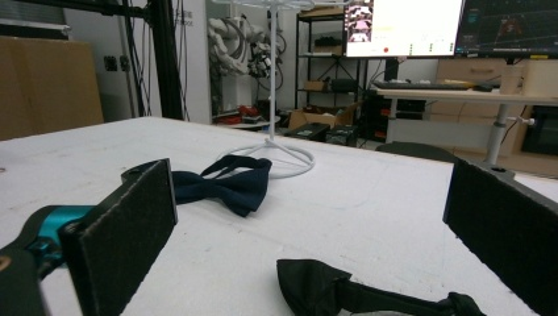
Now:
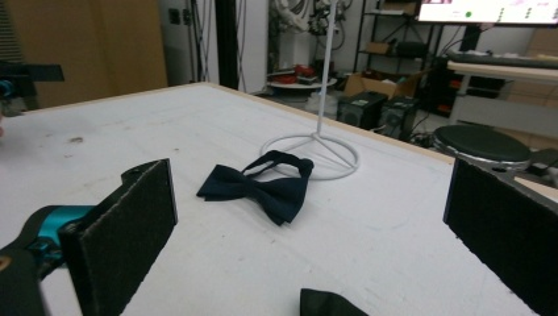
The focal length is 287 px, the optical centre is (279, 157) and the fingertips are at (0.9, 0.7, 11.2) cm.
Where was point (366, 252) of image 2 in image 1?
[335, 227]
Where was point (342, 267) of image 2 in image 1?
[315, 242]
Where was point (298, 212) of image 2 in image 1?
[261, 202]
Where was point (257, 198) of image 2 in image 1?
[218, 196]
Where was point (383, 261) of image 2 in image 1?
[352, 232]
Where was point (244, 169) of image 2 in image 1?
[200, 174]
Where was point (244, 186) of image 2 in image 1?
[203, 185]
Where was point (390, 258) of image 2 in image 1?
[358, 229]
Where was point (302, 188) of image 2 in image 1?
[263, 180]
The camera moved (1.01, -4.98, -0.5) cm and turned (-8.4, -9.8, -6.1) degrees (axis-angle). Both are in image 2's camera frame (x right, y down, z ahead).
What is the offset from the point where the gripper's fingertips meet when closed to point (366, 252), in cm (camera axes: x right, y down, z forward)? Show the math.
Same point in image 1: (335, 227)
Lens distortion: small
Corrected for the turn = (335, 227) rotated by (8.4, 9.8, 6.1) degrees = (380, 194)
Parallax in y = 194 - 252 = -58 px
Pixels from centre = 194 - 157 = 37 px
Depth = (focal length * move down - pixels from centre * move ahead) / parallax = (287 * (-4.98) - 37 * (-0.5)) / (-58) = (-1429.26 - (-18.5)) / (-58) = -1410.76 / (-58) = 24.3 cm
Right of the camera = (x - centre x) * depth / focal length = (366 - 279) * 24.3 / 287 = 7.4 cm
Down from the camera = (y - centre y) * depth / focal length = (252 - 157) * 24.3 / 287 = 8.0 cm
From the fingertips = (right, down, depth) - fingertips = (7.4, 8.0, 24.3) - (0.9, 0.7, 11.2) = (6.5, 7.3, 13.1) cm
Is that point where the fingertips would close? no
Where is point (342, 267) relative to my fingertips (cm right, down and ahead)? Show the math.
Same point in image 1: (315, 242)
Lens distortion: small
Corrected for the turn = (315, 242) rotated by (8.4, 9.8, 6.1) degrees = (357, 206)
Parallax in y = 206 - 267 = -61 px
Pixels from centre = 206 - 157 = 49 px
Depth = (focal length * move down - pixels from centre * move ahead) / parallax = (287 * (-4.98) - 49 * (-0.5)) / (-61) = (-1429.26 - (-24.5)) / (-61) = -1404.76 / (-61) = 23.0 cm
Right of the camera = (x - centre x) * depth / focal length = (342 - 279) * 23.0 / 287 = 5.0 cm
Down from the camera = (y - centre y) * depth / focal length = (267 - 157) * 23.0 / 287 = 8.8 cm
From the fingertips = (right, down, depth) - fingertips = (5.0, 8.8, 23.0) - (0.9, 0.7, 11.2) = (4.1, 8.1, 11.8) cm
Is that point where the fingertips would close? no
